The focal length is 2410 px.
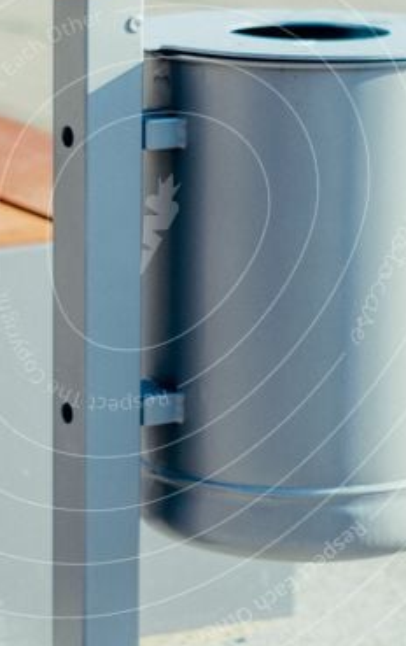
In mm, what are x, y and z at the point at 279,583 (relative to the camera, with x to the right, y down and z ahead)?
(127, 435, 4037)

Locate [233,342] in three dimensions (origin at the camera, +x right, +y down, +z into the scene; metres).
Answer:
(0.04, 0.02, 3.09)

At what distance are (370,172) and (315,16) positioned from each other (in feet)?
1.37

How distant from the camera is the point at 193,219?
10.2 feet

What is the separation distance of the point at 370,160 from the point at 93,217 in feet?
1.20

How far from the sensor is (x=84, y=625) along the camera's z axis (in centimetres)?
302

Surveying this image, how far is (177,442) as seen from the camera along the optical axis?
319cm

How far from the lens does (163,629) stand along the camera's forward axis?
3.99 meters

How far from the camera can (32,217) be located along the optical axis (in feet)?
12.8

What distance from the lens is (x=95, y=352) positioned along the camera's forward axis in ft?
9.84

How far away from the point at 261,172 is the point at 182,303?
0.23m

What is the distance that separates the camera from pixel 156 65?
10.1ft

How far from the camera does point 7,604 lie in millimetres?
3896

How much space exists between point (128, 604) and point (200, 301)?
1.31 ft

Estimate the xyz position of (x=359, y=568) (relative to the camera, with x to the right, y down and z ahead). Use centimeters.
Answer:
(28, 43, 429)

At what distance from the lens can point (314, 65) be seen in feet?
9.81

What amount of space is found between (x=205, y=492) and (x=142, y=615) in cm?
85

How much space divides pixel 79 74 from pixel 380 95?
15.4 inches
